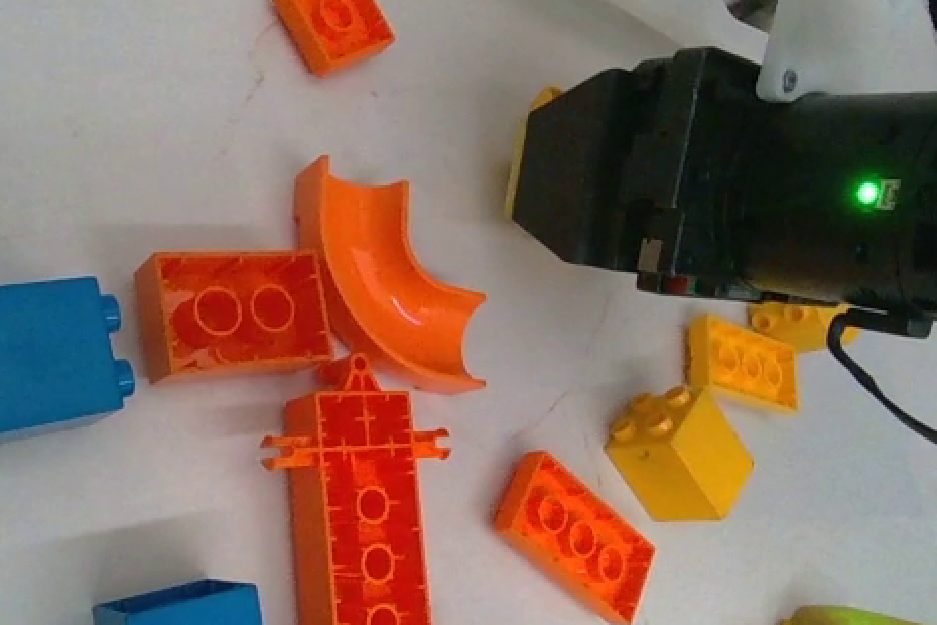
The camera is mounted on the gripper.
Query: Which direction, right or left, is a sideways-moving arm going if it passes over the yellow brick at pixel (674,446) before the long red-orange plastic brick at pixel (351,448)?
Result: Left.
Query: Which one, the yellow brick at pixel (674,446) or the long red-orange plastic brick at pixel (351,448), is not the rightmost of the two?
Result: The long red-orange plastic brick.
